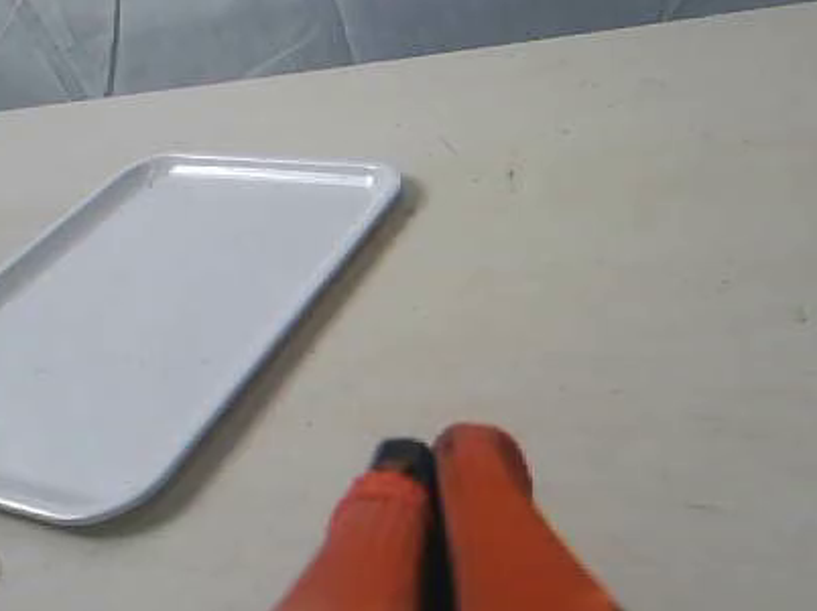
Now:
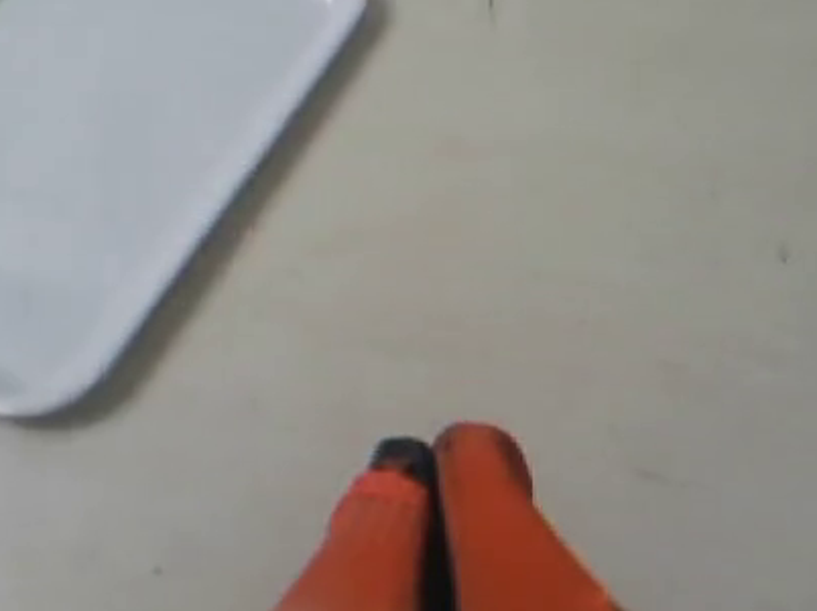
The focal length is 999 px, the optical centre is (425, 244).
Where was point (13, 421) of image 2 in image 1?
[82, 530]
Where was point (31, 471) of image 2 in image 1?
[96, 571]
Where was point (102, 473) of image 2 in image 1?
[163, 565]
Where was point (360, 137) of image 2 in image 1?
[401, 279]
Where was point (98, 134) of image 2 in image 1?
[172, 307]
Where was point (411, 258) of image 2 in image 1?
[451, 362]
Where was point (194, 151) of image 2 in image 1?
[254, 307]
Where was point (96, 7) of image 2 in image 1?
[174, 221]
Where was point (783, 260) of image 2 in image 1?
[802, 320]
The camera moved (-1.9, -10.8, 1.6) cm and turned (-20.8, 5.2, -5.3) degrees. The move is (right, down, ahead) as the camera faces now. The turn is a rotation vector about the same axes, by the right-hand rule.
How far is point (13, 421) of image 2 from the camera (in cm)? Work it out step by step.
In image 1: (82, 530)
Lens distortion: small
With the camera's turn undone = (82, 530) rotated by (20.8, -5.2, 5.3) degrees = (-20, 126)
Disparity in y = 126 - 421 = -295 px
Pixels from centre = 126 - 244 = -118 px
Depth = (focal length × move down - pixels from centre × move ahead) / disparity = (999 × (-10.8) - (-118) × 1.6) / (-295) = (-10789.2 - (-188.8)) / (-295) = -10600.4 / (-295) = 35.9 cm
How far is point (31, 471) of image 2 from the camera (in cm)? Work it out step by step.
In image 1: (96, 571)
Lens distortion: small
With the camera's turn undone = (96, 571) rotated by (20.8, -5.2, 5.3) degrees = (-3, 167)
Disparity in y = 167 - 471 = -304 px
Pixels from centre = 167 - 244 = -77 px
Depth = (focal length × move down - pixels from centre × move ahead) / disparity = (999 × (-10.8) - (-77) × 1.6) / (-304) = (-10789.2 - (-123.2)) / (-304) = -10666 / (-304) = 35.1 cm
